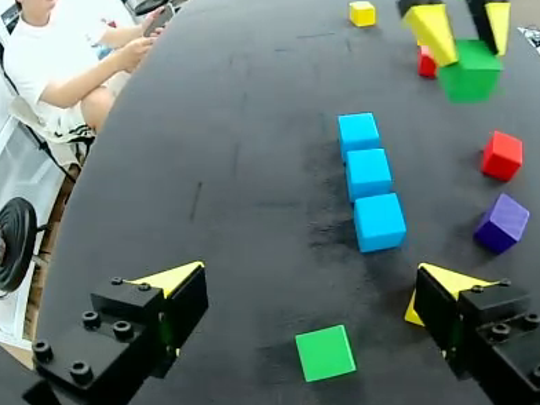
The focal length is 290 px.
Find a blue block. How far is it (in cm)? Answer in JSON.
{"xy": [380, 225], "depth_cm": 18.7}
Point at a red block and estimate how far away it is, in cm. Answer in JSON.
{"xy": [503, 156], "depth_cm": 20.9}
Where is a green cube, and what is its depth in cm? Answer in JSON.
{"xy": [325, 351], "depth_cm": 14.2}
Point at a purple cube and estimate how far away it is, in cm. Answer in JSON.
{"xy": [503, 225], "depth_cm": 17.3}
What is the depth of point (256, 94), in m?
0.324
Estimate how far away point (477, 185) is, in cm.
22.8
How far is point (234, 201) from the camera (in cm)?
24.2
